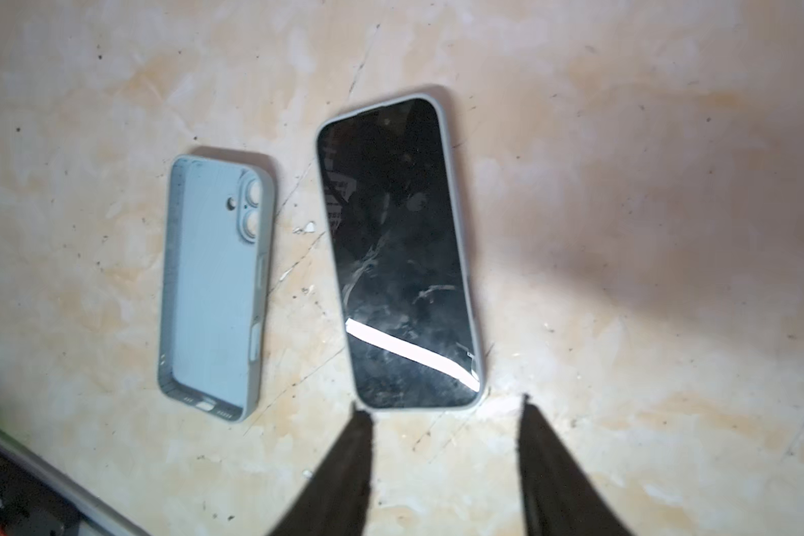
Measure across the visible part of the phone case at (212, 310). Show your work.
Actual size ≈ 15.3 cm
Edges: (205, 411), (224, 161)
Size in the image = √((224 − 205)² + (411 − 161)²) = 251 px
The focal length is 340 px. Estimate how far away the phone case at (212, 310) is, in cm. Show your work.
Depth = focal length × actual size ÷ size in the image = 340 × 15.3 ÷ 251 = 20.7 cm
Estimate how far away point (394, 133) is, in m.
0.172
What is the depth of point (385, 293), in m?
0.182
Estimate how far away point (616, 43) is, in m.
0.154
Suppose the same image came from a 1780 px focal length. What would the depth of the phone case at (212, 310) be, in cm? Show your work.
Depth = focal length × actual size ÷ size in the image = 1780 × 15.3 ÷ 251 = 108.5 cm
